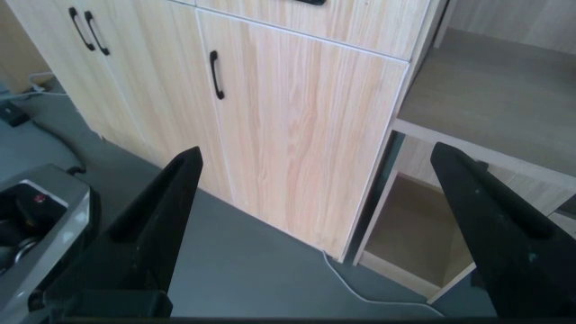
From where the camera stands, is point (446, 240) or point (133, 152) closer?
point (446, 240)

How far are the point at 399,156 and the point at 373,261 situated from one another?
1.681 ft

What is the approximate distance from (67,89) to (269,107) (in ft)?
3.425

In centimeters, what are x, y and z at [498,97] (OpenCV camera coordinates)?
(42.9, -14.7, 59.5)

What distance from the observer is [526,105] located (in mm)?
579

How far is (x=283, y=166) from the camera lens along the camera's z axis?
81.4 cm

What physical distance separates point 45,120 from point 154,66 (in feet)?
4.007

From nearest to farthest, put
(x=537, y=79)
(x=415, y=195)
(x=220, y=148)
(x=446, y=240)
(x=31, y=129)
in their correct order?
(x=537, y=79) < (x=220, y=148) < (x=446, y=240) < (x=415, y=195) < (x=31, y=129)

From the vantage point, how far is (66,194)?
104.5 cm

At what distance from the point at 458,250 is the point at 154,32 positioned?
3.392ft

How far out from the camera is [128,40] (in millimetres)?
787

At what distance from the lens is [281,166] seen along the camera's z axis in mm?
816

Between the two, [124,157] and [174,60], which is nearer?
[174,60]

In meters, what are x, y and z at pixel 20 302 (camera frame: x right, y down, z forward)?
(-0.765, 0.379, 0.851)

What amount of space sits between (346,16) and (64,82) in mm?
1230

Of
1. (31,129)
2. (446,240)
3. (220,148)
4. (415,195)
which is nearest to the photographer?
(220,148)

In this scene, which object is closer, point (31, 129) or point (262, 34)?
point (262, 34)

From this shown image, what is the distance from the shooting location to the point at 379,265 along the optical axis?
3.294 feet

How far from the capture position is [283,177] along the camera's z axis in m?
0.847

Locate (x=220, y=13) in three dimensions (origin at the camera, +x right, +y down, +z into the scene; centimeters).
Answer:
(-13.1, -30.9, 58.0)

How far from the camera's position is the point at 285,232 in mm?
1143

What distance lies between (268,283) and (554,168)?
0.847m

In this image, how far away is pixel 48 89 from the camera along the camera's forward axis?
5.613 feet
